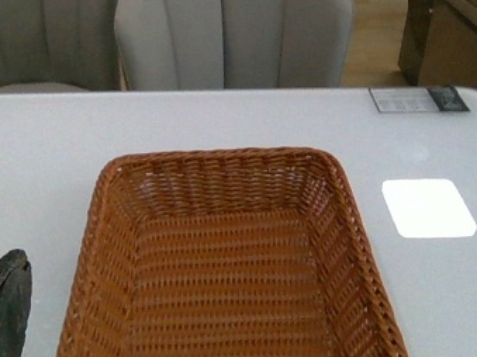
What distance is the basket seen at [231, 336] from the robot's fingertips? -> It measures 15.6 in.
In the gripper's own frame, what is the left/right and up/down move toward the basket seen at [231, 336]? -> Shift 0.1 in to the right and 12.1 in down.
